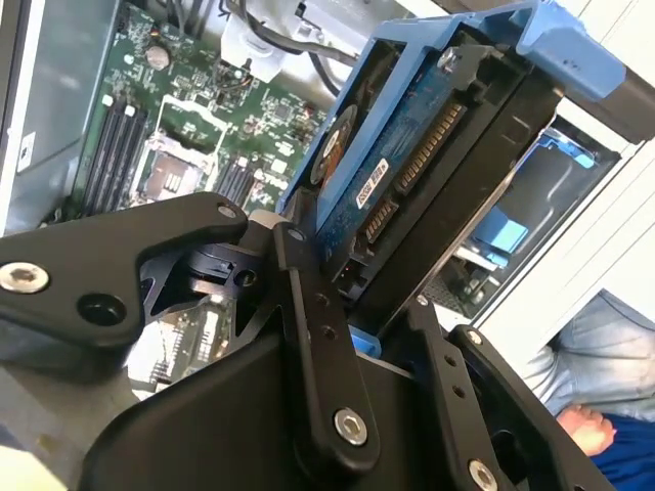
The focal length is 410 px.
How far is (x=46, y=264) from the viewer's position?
6.8 centimetres

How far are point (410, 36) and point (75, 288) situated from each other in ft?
0.396

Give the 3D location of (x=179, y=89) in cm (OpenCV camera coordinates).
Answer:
(-14.5, -15.3, 40.0)

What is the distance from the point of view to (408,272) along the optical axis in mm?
110

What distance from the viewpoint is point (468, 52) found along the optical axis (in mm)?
96

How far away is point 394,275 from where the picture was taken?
0.111 metres

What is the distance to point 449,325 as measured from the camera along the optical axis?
38.5 cm

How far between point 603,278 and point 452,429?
2.168 feet

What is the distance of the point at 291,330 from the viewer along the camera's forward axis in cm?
8.3

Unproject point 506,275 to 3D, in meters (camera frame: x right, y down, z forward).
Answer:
(0.167, 0.030, 0.374)

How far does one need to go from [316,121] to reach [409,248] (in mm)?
345

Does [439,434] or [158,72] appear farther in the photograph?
[158,72]

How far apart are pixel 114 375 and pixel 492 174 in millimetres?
89

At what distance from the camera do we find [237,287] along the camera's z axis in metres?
0.110

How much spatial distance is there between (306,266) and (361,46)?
0.837ft

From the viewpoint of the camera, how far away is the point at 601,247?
0.569 metres

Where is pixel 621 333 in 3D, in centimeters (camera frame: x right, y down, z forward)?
(71.0, 21.8, 96.2)

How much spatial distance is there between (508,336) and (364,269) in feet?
2.004

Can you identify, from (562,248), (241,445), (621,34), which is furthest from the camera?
(562,248)

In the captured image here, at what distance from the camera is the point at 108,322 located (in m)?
0.067

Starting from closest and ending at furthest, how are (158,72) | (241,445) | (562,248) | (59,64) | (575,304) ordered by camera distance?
(241,445) < (59,64) < (158,72) < (562,248) < (575,304)

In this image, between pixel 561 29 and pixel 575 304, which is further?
pixel 575 304
